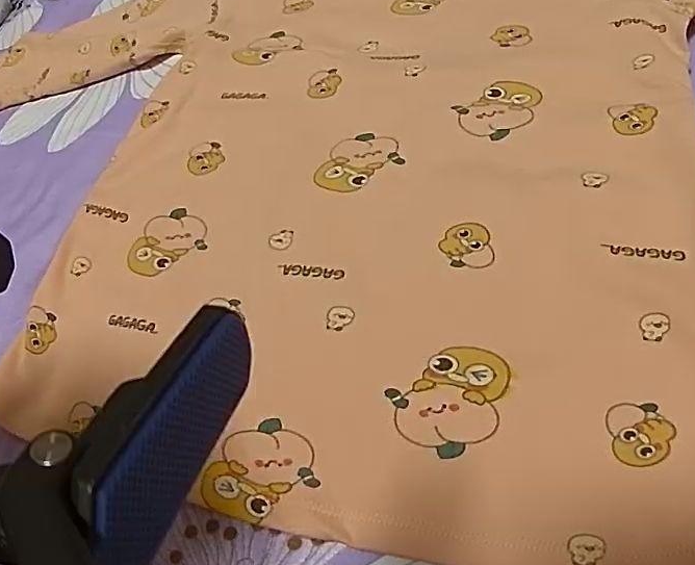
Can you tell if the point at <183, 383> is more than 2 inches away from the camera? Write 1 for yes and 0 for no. 1
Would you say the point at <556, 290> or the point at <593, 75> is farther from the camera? the point at <593, 75>
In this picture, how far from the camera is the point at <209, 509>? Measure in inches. roughly 9.9 inches
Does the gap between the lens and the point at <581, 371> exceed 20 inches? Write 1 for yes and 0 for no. 0
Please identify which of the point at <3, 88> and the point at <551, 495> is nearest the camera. the point at <551, 495>
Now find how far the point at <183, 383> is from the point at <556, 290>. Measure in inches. roughly 7.5 inches
